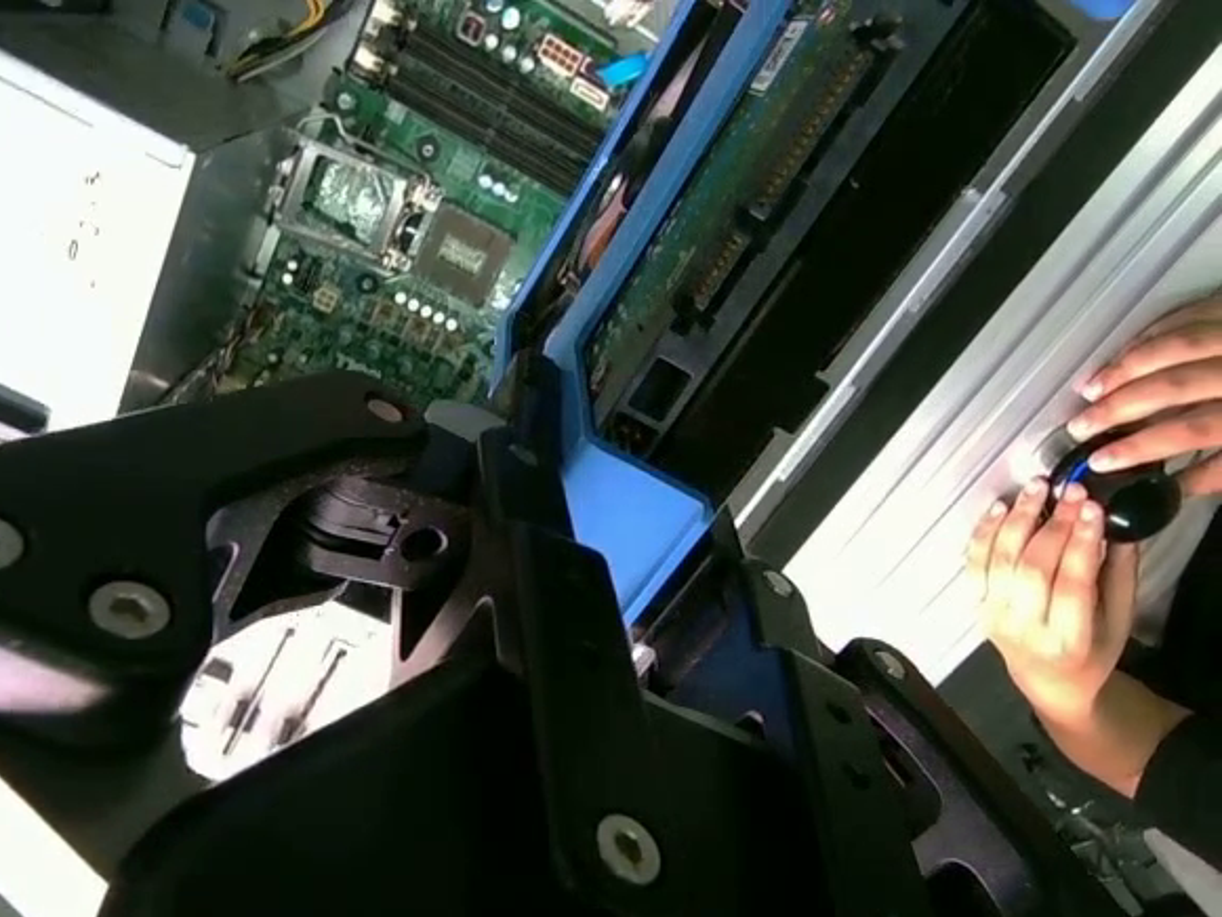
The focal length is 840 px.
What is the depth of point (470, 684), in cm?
8.3
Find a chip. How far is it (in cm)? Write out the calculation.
Pixel: (461, 257)
Endpoints: (425, 237), (499, 274)
Span in pixels = sqrt((499 - 425)**2 + (274 - 237)**2) = 83 px
Physical span ~ 4.1 cm
Distance = focal length * physical span / span in pixels = 840 * 4.1 / 83 = 41.5 cm
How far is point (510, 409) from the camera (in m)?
0.14
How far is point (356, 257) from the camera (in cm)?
42.4
